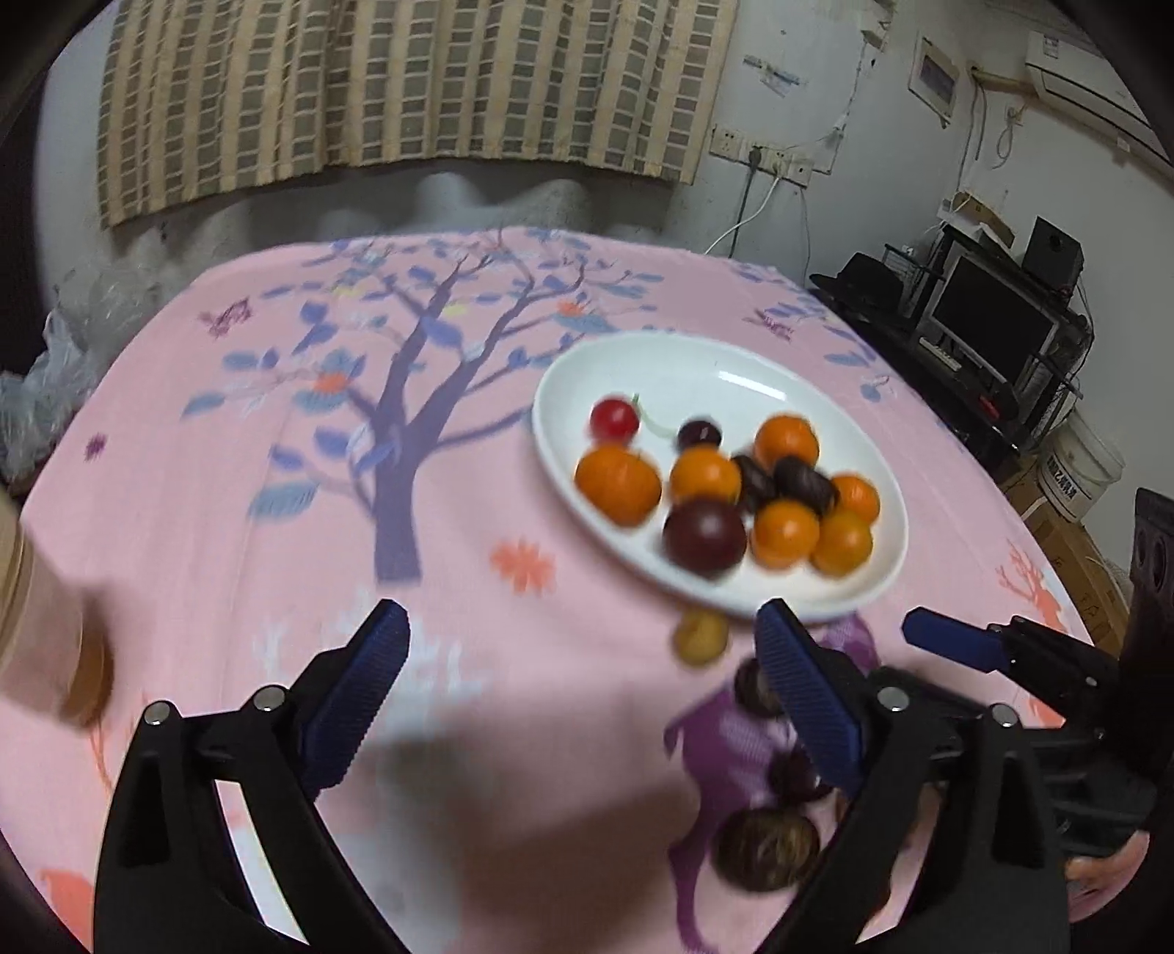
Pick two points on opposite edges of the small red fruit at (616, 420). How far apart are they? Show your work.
True size ≈ 3.0 cm
Opposite edges: (589, 418), (640, 422)
Apparent size = √((640 - 589)² + (422 - 418)²) = 51 px
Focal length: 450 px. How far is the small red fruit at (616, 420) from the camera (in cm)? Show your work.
Depth = focal length × true size / apparent size = 450 × 3.0 / 51 = 26.5 cm
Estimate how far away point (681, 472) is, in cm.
23.3
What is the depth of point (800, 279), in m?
1.163
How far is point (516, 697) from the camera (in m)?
0.168
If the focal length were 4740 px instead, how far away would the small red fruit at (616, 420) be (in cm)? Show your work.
Depth = focal length × true size / apparent size = 4740 × 3.0 / 51 = 278.8 cm
